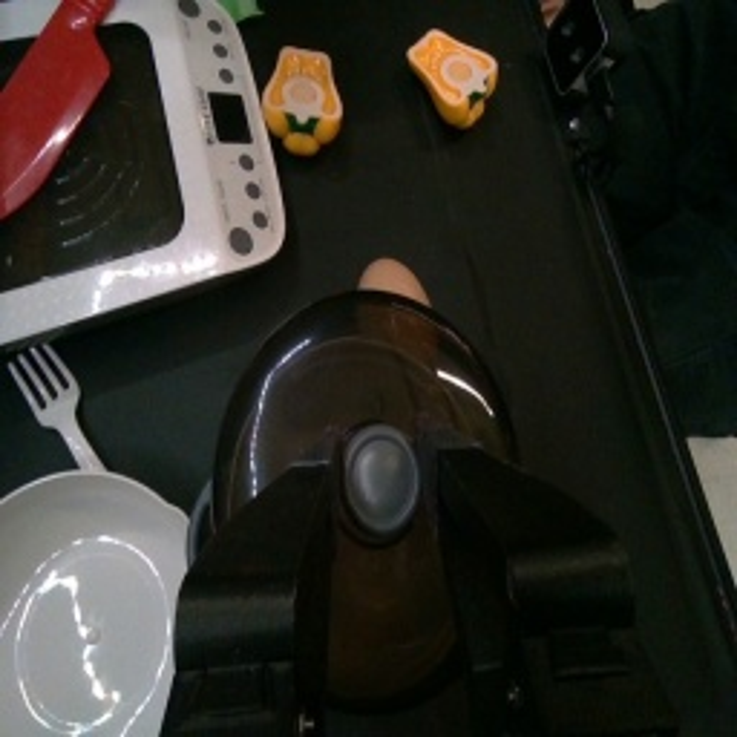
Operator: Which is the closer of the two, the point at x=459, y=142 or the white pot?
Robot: The white pot is nearer.
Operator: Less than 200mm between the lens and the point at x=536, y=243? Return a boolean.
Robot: false
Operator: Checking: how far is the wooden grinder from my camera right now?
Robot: The camera can't see the wooden grinder from here.
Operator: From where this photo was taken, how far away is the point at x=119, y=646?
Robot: That's 210mm.
